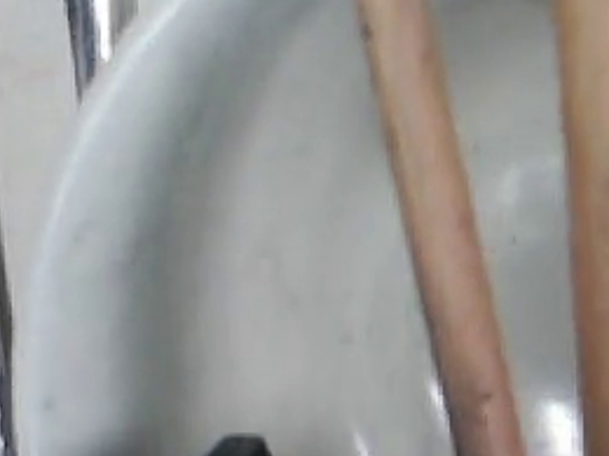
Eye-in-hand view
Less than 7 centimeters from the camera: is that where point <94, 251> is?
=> Nope.
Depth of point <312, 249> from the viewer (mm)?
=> That's 155 millimeters.
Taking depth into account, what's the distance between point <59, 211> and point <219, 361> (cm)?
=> Roughly 3.5 centimeters.
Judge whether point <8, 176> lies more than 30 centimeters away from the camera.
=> Nope.
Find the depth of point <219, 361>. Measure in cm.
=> About 15.1 centimeters from the camera.
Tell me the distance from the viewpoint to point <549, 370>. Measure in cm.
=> The camera is 15.9 centimeters from point <549, 370>.
